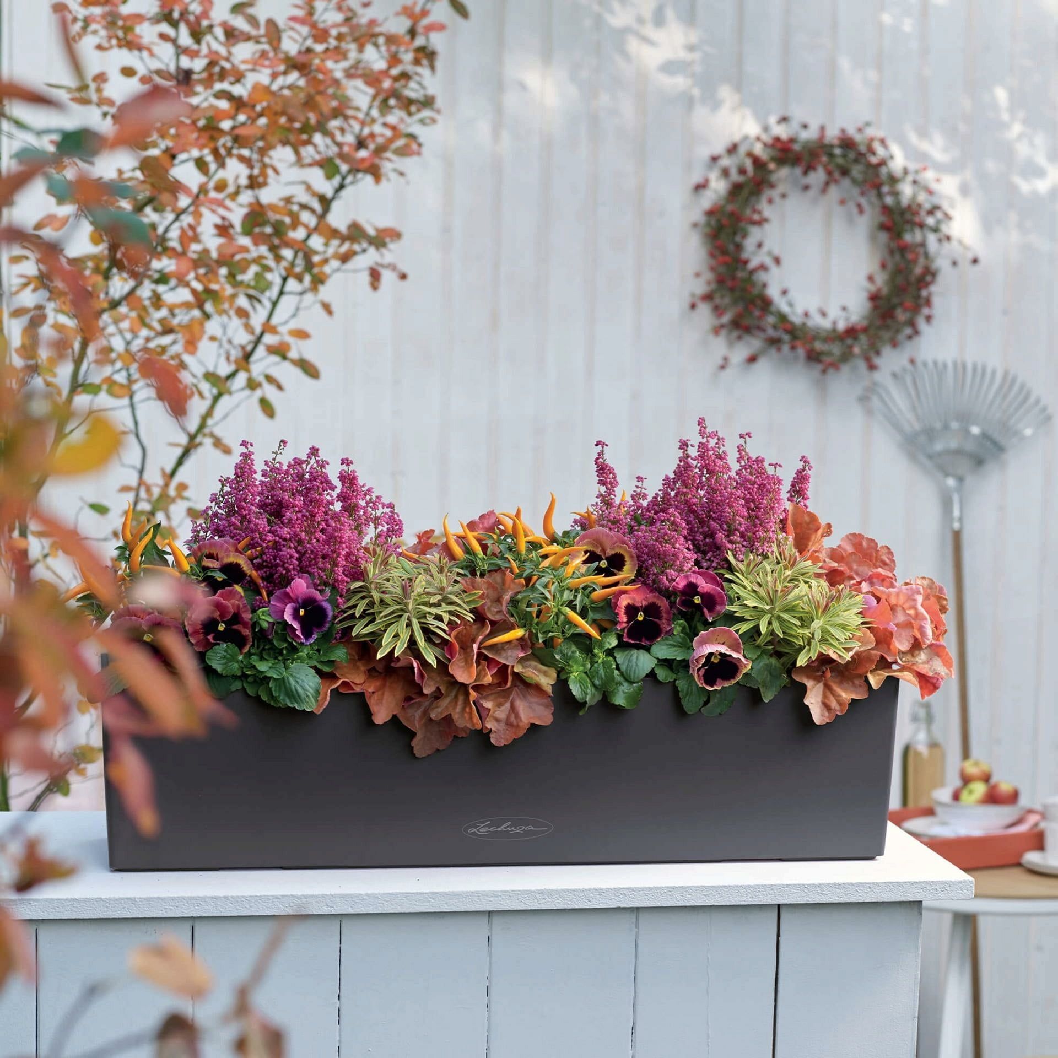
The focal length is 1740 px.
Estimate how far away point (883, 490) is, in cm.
360.2
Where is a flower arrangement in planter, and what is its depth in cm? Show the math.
Position in the image: (519, 670)
Edge pixels: (126, 708), (945, 663)
Span in the image = √((945 - 126)² + (708 - 663)²) = 820 px
Real span ≈ 89.5 cm
Distance from the camera = focal length × real span / span in the image = 1740 × 89.5 / 820 = 189.9 cm
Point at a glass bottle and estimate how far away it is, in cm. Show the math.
Position in the image: (922, 759)
Edge pixels: (919, 807), (925, 701)
Span in the image = √((925 - 919)² + (807 - 701)²) = 106 px
Real span ≈ 20.2 cm
Distance from the camera = focal length × real span / span in the image = 1740 × 20.2 / 106 = 331.6 cm
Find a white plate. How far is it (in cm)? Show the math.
Position in the image: (940, 829)
Edge pixels: (900, 824), (1004, 832)
Span in the image = √((1004 - 900)² + (832 - 824)²) = 104 px
Real span ≈ 17.7 cm
Distance from the camera = focal length × real span / span in the image = 1740 × 17.7 / 104 = 296.1 cm
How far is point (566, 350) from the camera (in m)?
3.53
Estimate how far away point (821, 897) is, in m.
1.87
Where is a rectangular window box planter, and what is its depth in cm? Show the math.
Position in the image: (519, 791)
Edge pixels: (107, 807), (890, 775)
Span in the image = √((890 - 107)² + (807 - 775)²) = 784 px
Real span ≈ 85.7 cm
Distance from the camera = focal length × real span / span in the image = 1740 × 85.7 / 784 = 190.2 cm
